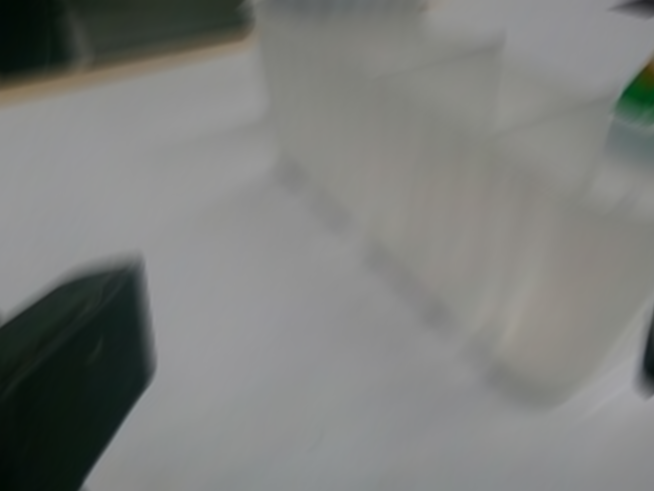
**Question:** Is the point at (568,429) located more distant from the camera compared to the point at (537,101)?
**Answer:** no

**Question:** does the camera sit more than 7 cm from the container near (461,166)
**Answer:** yes

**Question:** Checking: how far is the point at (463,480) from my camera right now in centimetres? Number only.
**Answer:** 17

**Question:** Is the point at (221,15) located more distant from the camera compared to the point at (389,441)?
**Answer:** yes

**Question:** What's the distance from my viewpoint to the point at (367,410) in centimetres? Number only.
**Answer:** 19

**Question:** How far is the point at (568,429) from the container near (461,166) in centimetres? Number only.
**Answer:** 10

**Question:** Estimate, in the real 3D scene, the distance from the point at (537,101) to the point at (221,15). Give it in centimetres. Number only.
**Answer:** 163

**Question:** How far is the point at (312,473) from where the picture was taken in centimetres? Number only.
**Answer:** 17

